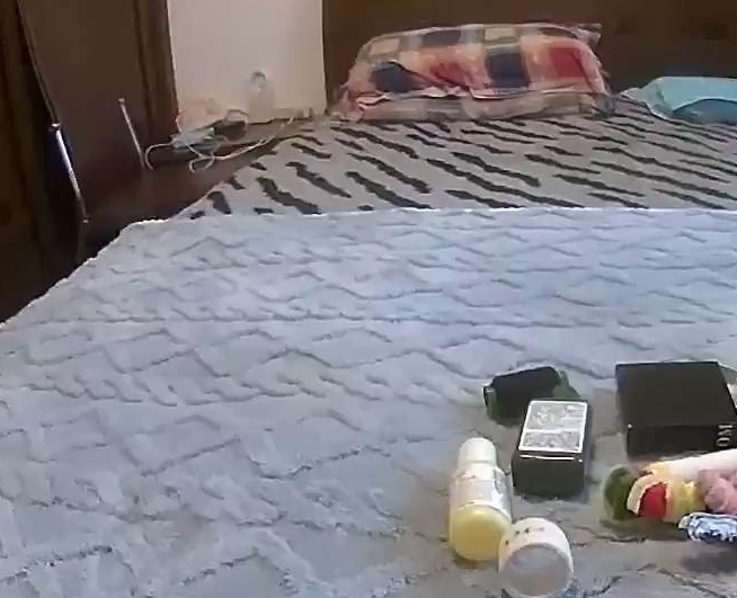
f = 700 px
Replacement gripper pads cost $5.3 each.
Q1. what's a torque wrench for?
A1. It tightens a bolt or nut to a specific torque.

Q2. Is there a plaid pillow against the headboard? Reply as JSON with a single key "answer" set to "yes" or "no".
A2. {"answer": "yes"}

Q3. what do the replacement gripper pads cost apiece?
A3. They cost $5.3 each.

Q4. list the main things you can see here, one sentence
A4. There's a bed with a pale textured blanket, a striped sheet, pillows, two dark boxes, a bottle, a small jar, some colorful soft-looking items and a few cables off to the side.

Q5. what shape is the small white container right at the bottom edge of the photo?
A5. It's a short cylinder.

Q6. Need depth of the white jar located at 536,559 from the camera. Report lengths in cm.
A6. 28.3 centimeters

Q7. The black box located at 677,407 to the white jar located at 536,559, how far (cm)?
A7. 15.8 centimeters

